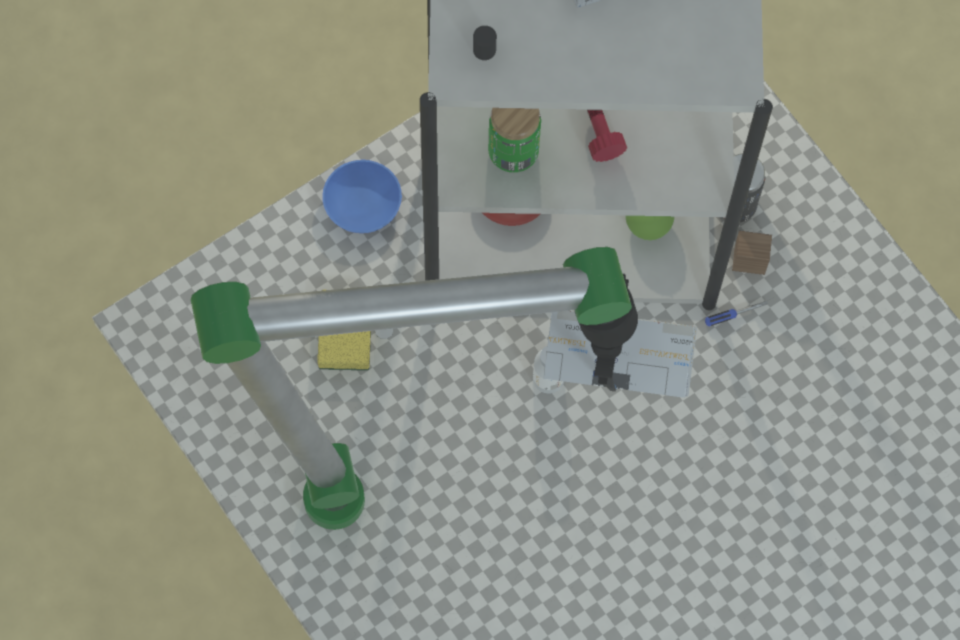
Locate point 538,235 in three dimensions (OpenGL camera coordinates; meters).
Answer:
(0.084, 0.121, -3.463)

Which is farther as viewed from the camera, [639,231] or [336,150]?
[336,150]

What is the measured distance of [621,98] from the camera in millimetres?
2835

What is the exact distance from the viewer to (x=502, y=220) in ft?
11.341

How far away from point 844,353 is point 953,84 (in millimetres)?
1180

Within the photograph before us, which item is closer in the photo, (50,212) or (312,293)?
(312,293)

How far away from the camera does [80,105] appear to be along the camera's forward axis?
173.67 inches

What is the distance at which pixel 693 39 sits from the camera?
9.393 ft

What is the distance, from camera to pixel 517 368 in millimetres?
3412

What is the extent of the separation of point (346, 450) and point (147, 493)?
1.021 m

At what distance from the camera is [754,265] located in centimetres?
343.5

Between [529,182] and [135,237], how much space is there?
4.462 ft

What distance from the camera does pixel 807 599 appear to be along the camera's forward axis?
10.828 ft

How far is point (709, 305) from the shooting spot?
3.426 m

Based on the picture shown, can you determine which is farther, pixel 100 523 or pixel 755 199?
pixel 100 523

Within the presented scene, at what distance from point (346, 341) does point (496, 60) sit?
67.1cm

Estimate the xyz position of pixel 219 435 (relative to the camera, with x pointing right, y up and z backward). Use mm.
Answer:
(-363, -161, -3373)
